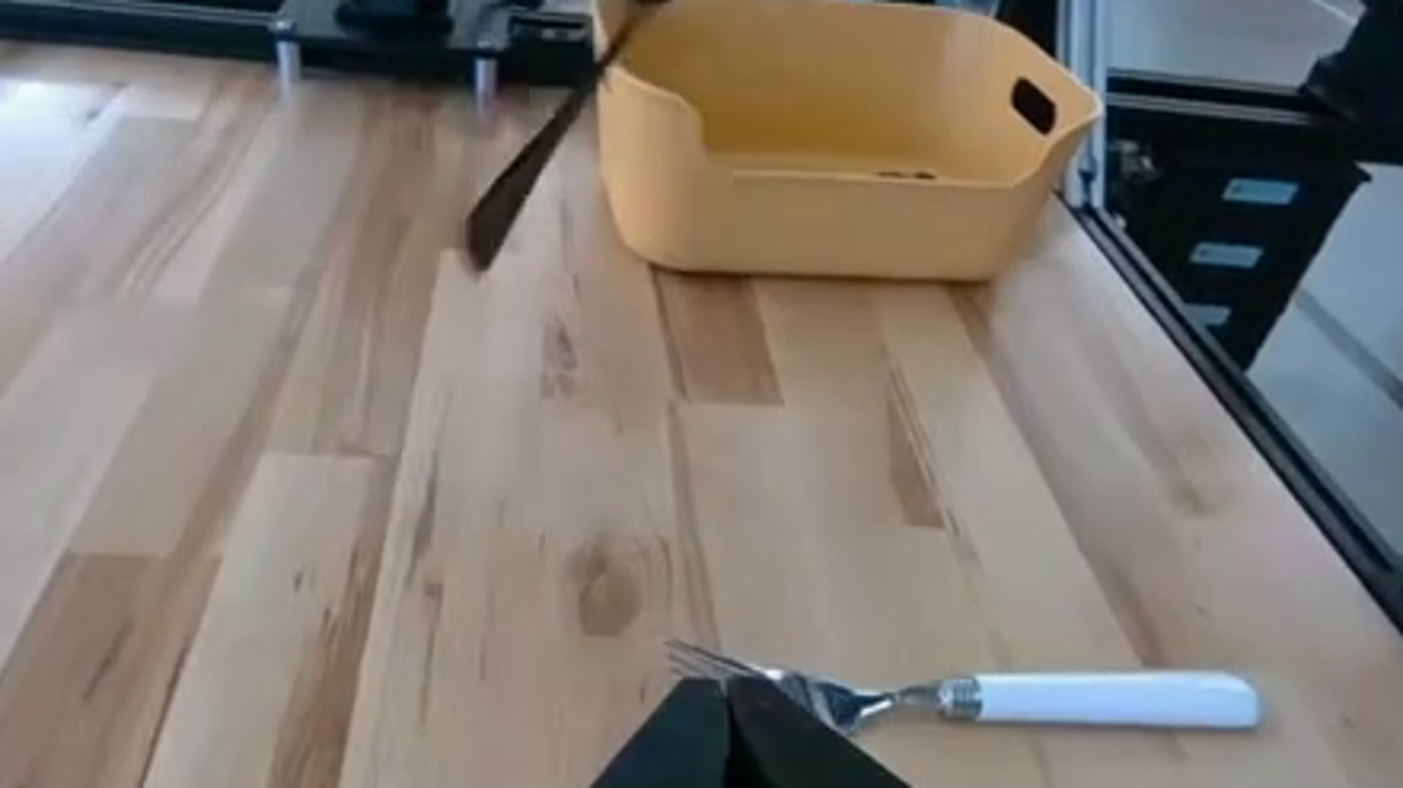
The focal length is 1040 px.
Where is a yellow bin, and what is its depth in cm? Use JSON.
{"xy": [840, 135], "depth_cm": 53.0}
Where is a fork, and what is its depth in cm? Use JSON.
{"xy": [1194, 700], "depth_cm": 28.4}
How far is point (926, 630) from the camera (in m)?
0.301
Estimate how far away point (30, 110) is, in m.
0.499
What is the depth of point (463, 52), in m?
0.566
